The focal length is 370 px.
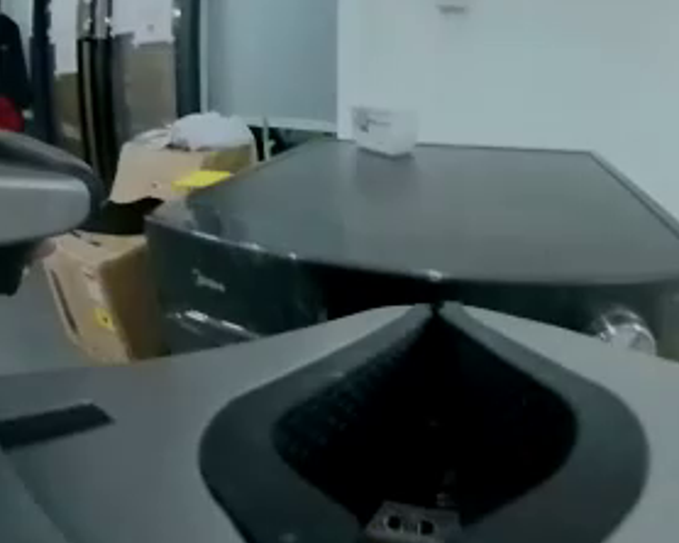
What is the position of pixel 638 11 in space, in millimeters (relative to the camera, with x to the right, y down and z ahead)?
(846, -692, 627)

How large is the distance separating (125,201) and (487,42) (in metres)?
1.520

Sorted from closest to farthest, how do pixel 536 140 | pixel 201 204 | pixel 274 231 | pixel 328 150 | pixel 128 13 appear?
pixel 274 231, pixel 201 204, pixel 328 150, pixel 536 140, pixel 128 13

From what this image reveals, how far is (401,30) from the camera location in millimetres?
957

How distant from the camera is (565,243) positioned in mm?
301

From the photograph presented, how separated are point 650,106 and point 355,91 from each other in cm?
97.0

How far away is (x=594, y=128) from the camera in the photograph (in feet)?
2.843

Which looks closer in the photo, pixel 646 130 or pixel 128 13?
pixel 646 130

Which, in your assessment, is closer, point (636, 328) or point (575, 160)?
point (636, 328)

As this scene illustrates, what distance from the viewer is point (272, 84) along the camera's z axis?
1606 mm

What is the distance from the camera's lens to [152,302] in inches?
50.00

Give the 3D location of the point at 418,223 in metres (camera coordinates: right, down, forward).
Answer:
(0.080, -0.047, 0.375)

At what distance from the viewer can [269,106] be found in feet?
5.470

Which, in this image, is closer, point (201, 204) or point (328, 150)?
point (201, 204)

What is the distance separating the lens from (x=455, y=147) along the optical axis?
0.690 meters

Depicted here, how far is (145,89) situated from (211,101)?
1.627 feet

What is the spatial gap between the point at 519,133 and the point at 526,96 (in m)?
0.120

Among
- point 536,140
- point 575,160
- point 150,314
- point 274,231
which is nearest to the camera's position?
point 274,231

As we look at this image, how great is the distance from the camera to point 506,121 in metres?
0.969

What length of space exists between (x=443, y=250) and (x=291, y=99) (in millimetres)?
1523

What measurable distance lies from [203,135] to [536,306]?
1486 millimetres

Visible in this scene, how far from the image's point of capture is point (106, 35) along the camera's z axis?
1.864 m

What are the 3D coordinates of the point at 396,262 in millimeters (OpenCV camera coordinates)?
(47, -6, 310)
